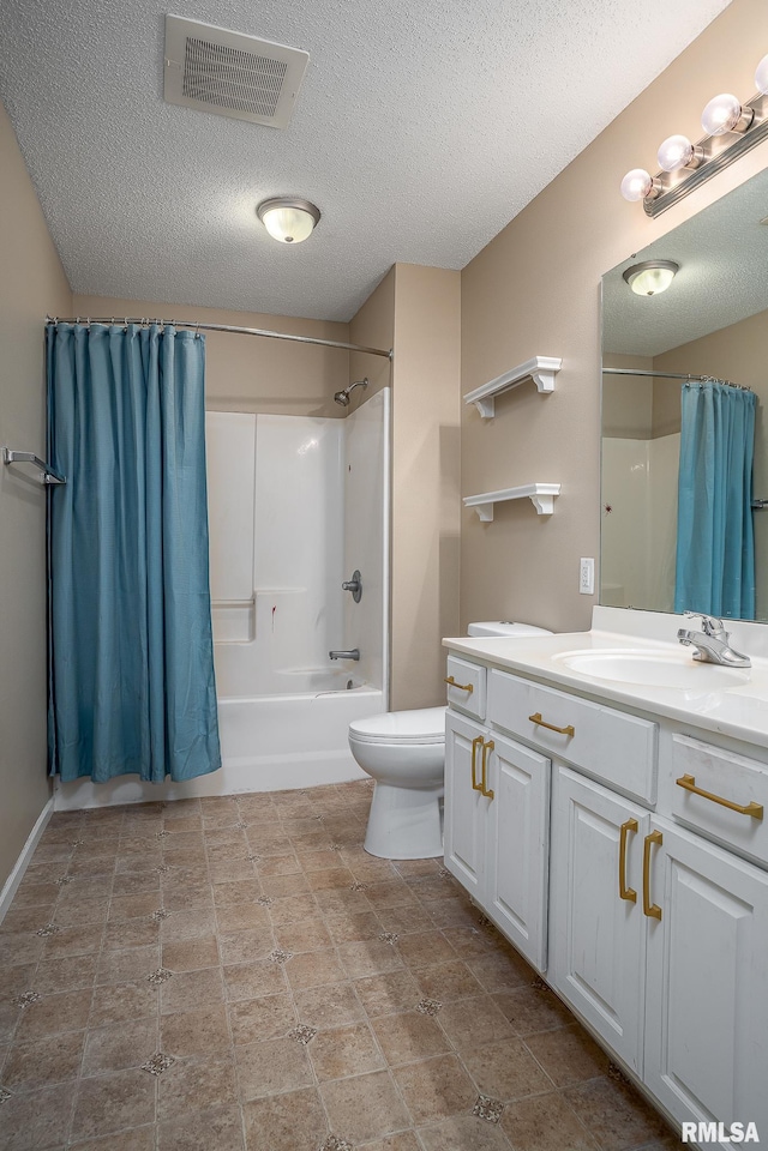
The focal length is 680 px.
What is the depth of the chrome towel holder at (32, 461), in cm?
218.9
